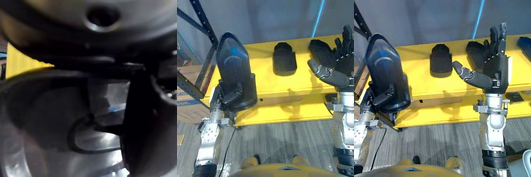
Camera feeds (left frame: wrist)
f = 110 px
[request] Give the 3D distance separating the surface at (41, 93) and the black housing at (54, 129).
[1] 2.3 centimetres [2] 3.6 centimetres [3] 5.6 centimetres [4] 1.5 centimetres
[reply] [2]
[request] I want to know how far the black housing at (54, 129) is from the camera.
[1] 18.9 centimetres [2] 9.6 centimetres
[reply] [2]
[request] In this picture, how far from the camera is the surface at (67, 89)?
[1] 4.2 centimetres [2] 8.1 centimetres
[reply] [2]
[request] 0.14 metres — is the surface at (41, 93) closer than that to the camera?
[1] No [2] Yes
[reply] [2]
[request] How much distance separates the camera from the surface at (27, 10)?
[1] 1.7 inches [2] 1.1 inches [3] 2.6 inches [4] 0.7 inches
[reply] [1]
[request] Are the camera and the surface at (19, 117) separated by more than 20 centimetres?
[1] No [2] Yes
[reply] [1]
